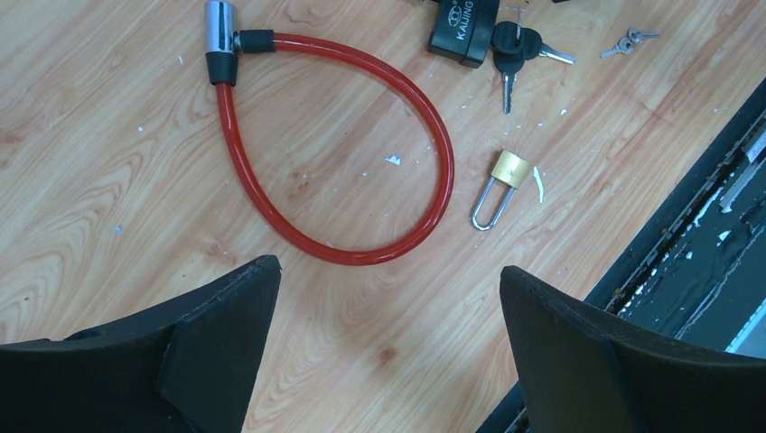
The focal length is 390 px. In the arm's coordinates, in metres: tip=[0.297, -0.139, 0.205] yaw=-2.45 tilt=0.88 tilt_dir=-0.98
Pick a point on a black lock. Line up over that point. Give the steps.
Black lock: pixel (461, 35)
Where the gripper would land: (363, 241)
Offset right in the picture ≈ 0.076 m
Offset up in the picture ≈ 0.172 m
Picture right, in the arm's axes = (cos(yaw), sin(yaw)) = (cos(-2.45), sin(-2.45)) = (-0.770, -0.638)
Picture up, in the arm's axes = (-sin(yaw), cos(yaw)) = (0.638, -0.770)
Move = offset right × picture right + offset up × picture up = 0.076 × (-0.770, -0.638) + 0.172 × (0.638, -0.770) = (0.051, -0.181) m
New position = tip + move = (0.297, -0.139) + (0.051, -0.181) = (0.348, -0.320) m
Length of the move = √(0.051² + (-0.181)²) = 0.188 m
Lined up before moving (within 0.02 m)? 0.188 ≥ 0.02, so no
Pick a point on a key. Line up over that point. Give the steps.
Key: pixel (623, 47)
Where the gripper would land: (363, 241)
Offset right in the picture ≈ 0.243 m
Offset up in the picture ≈ 0.187 m
Picture right, in the arm's axes = (cos(yaw), sin(yaw)) = (cos(-2.45), sin(-2.45)) = (-0.770, -0.638)
Picture up, in the arm's axes = (-sin(yaw), cos(yaw)) = (0.638, -0.770)
Move = offset right × picture right + offset up × picture up = 0.243 × (-0.770, -0.638) + 0.187 × (0.638, -0.770) = (-0.068, -0.299) m
New position = tip + move = (0.297, -0.139) + (-0.068, -0.299) = (0.229, -0.438) m
Length of the move = √((-0.068)² + (-0.299)²) = 0.307 m
Lined up before moving (within 0.02 m)? 0.307 ≥ 0.02, so no
